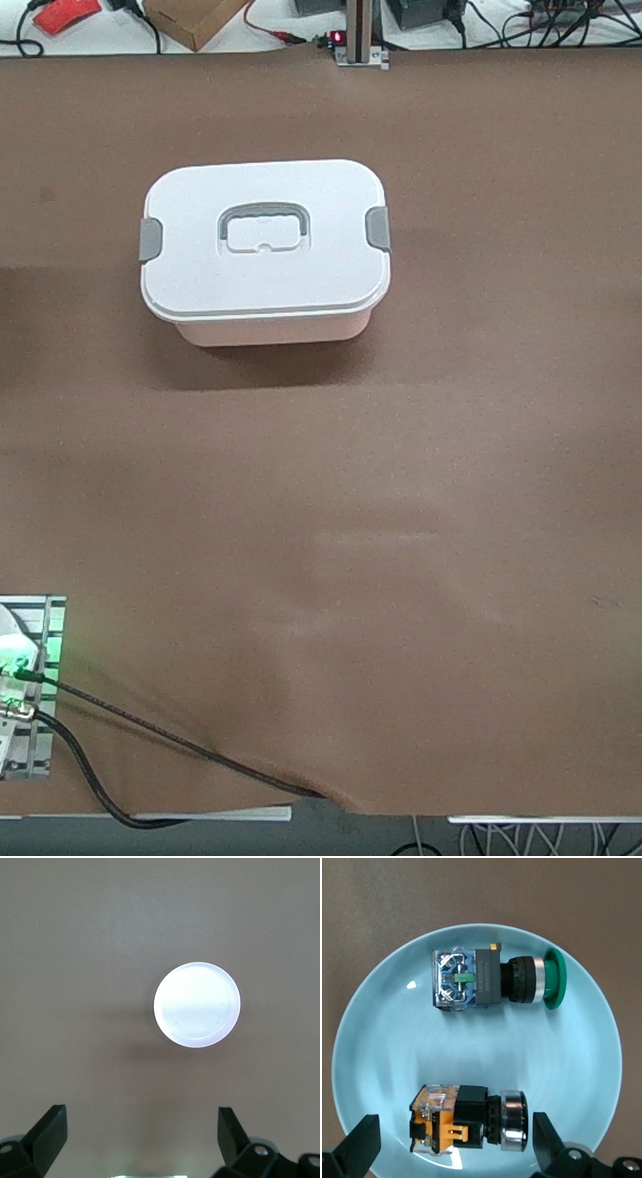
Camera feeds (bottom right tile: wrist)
Where does the pale blue round plate at pixel (378, 1018) sit, left or right, with respect to the gripper?

left

Must the end effector translate rightward to align with the green-capped switch at pixel (492, 980)? Reply YES or NO.

YES

How far is it from the fingertips to the orange switch at pixel (469, 1118) (m)? Digits only.

0.022

